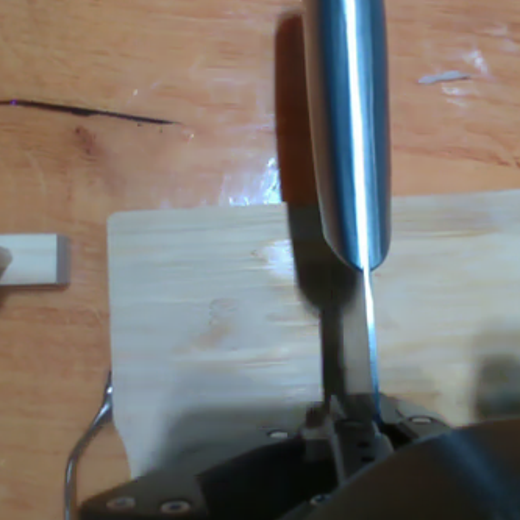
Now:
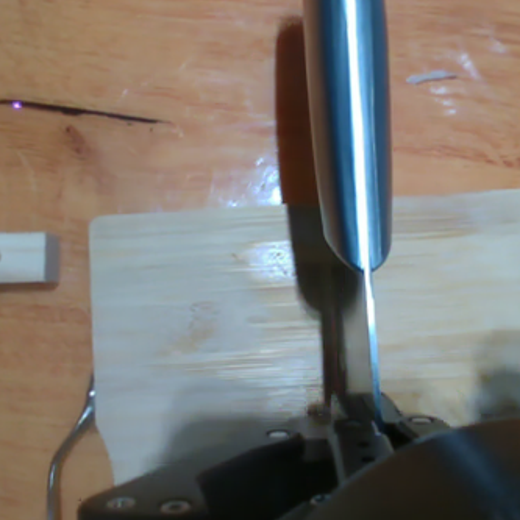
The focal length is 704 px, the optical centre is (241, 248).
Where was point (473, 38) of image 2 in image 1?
[486, 37]
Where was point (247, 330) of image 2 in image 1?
[261, 332]
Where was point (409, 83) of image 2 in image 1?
[422, 83]
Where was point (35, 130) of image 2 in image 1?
[44, 131]
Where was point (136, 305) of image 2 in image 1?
[149, 307]
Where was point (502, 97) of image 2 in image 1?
[515, 97]
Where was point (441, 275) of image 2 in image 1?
[456, 277]
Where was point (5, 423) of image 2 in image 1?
[16, 427]
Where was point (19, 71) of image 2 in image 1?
[29, 70]
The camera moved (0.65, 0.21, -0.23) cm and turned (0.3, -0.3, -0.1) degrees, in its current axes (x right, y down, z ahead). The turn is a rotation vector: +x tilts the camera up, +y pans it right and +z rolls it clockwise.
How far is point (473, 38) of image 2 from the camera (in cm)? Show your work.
Same point in image 1: (486, 37)
Lens distortion: small
With the camera's turn undone = (486, 37) rotated by (-0.3, 0.3, 0.1) degrees = (490, 41)
Parallax in x = 490 - 473 = 17 px
Pixels from centre = 490 - 241 = 249 px
Depth = (focal length × move right - pixels from centre × move ahead) / parallax = (704 × 0.65 - 249 × (-0.23)) / 17 = (457.6 - (-57.27)) / 17 = 514.87 / 17 = 30.3 cm
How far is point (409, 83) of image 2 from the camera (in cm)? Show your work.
Same point in image 1: (422, 83)
Lens distortion: small
With the camera's turn undone = (422, 83) rotated by (-0.3, 0.3, 0.1) degrees = (426, 87)
Parallax in x = 426 - 409 = 17 px
Pixels from centre = 426 - 241 = 185 px
Depth = (focal length × move right - pixels from centre × move ahead) / parallax = (704 × 0.65 - 185 × (-0.23)) / 17 = (457.6 - (-42.55)) / 17 = 500.15 / 17 = 29.4 cm
